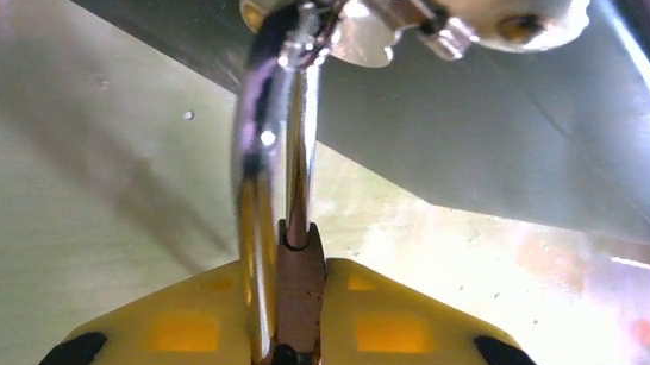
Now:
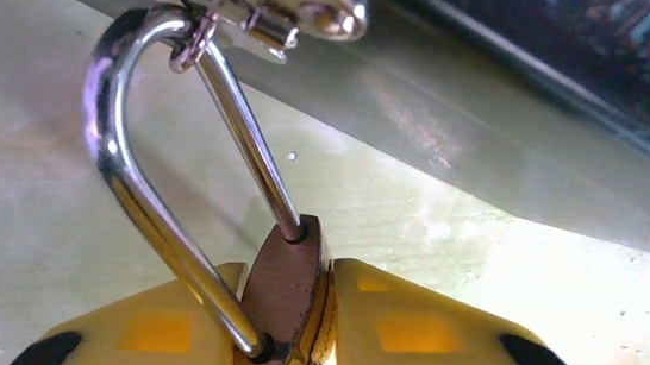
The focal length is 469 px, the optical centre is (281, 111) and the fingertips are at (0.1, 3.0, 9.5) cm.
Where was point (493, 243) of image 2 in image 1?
[372, 219]
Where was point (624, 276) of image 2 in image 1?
[475, 247]
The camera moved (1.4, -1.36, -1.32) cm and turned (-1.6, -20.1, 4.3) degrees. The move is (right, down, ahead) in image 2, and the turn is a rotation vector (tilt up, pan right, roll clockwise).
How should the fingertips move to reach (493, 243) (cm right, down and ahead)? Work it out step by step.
Same point in image 1: (372, 219)
Lens distortion: small
With the camera's turn undone = (372, 219) rotated by (1.6, 20.1, -4.3) degrees = (571, 205)
Shift in x = 571 - 493 = 78 px
Pixels from centre = 571 - 281 = 290 px
Depth = (focal length * move right - pixels from centre * move ahead) / shift = (469 * 1.4 - 290 * (-1.32)) / 78 = (656.6 - (-382.8)) / 78 = 1039.4 / 78 = 13.3 cm
Right of the camera = (x - centre x) * depth / focal length = (493 - 281) * 13.3 / 469 = 6.0 cm
Down from the camera = (y - centre y) * depth / focal length = (243 - 111) * 13.3 / 469 = 3.7 cm
Offset = (right, down, depth) - fingertips = (6.0, 3.7, 13.3) - (0.1, 3.0, 9.5) = (5.9, 0.7, 3.8) cm
Would the fingertips close on that exact spot? no
